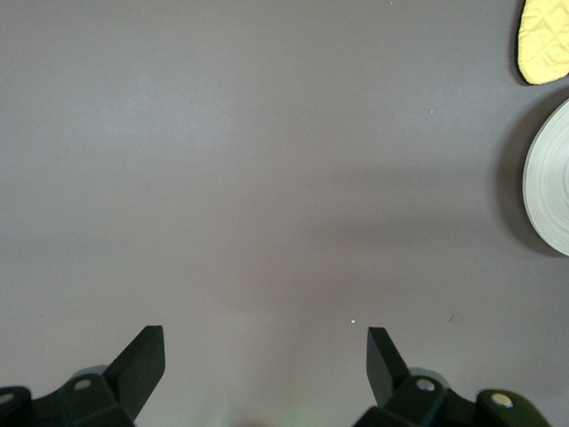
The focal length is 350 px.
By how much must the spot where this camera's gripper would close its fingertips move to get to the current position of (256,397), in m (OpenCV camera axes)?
(-0.051, 0.293, 0.513)

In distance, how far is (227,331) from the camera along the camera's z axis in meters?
0.645

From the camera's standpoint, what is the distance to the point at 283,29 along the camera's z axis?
536 millimetres

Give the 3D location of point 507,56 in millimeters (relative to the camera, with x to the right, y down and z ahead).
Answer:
(354, -259, 550)

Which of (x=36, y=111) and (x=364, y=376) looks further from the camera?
(x=364, y=376)

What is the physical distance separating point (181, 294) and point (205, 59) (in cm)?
40.6

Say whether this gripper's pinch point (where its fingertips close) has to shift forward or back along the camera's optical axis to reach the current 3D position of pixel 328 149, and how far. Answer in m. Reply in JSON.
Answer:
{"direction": "forward", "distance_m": 0.412}

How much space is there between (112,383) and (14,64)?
639 millimetres

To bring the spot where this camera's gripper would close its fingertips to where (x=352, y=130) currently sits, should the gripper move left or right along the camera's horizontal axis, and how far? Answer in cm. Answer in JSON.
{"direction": "right", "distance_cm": 11.8}

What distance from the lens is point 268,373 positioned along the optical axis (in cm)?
66.6

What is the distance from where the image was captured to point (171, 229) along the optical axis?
1.972 ft

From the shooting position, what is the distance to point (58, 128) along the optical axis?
56.2 cm

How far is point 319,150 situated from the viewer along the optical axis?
1.891ft

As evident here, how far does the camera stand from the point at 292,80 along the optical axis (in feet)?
1.811

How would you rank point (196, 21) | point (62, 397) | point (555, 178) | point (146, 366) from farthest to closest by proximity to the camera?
point (555, 178) > point (196, 21) > point (146, 366) > point (62, 397)

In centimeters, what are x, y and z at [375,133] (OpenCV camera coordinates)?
(14.7, -13.9, 57.3)

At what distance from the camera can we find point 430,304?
0.641 metres

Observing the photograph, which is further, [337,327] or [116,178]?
[337,327]

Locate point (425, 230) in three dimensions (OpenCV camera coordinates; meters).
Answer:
(0.245, 0.024, 0.611)

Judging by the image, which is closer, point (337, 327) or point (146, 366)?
point (146, 366)

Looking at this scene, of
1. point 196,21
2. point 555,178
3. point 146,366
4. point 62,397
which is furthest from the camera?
point 555,178

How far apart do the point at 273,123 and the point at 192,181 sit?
0.167 m

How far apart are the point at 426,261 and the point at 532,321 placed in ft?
0.823

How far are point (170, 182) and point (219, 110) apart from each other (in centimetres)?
14.6

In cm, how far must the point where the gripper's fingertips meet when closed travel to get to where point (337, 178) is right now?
45.2

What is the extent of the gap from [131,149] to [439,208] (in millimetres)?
537

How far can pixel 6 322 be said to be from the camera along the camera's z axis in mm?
633
